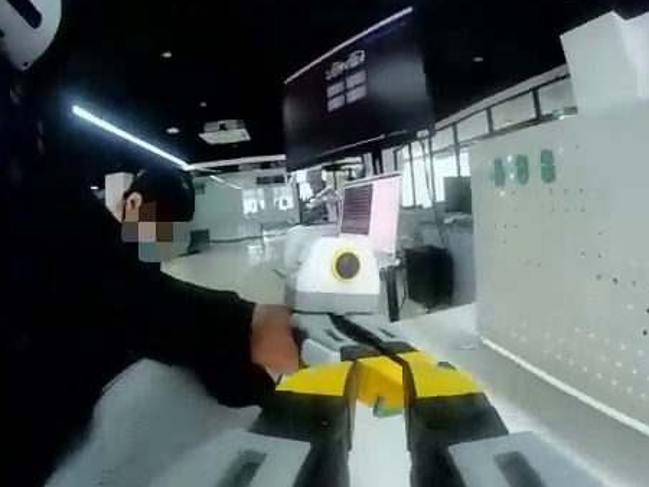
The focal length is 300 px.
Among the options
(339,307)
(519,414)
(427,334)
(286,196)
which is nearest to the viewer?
(339,307)

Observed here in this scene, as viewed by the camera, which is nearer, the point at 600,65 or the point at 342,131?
the point at 342,131

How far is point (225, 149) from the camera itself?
19.819 ft

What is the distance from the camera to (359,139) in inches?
29.95

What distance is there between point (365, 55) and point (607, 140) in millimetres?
665

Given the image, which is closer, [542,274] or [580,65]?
[542,274]

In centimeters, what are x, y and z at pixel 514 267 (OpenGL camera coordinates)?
(28.6, -4.2, -40.0)

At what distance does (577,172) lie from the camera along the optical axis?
25.5 centimetres

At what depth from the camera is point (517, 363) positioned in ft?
1.311

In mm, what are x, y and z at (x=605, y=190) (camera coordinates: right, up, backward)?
(296, 51, -219)

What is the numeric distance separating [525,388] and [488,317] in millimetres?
167

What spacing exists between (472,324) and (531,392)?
27.4 cm

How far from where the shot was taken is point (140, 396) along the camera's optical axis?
0.212 m

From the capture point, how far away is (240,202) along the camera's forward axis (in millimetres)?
6006

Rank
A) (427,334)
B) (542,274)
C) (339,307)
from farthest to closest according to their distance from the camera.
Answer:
1. (427,334)
2. (542,274)
3. (339,307)

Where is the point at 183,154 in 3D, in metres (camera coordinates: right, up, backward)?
(-3.286, 1.925, -6.258)

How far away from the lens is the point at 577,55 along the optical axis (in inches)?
64.93

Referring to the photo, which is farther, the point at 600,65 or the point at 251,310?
the point at 600,65

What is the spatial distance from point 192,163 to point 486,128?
619.0cm

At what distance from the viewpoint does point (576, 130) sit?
24.3 cm

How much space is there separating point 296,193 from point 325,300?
568.3cm

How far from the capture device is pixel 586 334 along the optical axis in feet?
0.854

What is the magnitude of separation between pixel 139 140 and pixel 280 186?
3180 mm
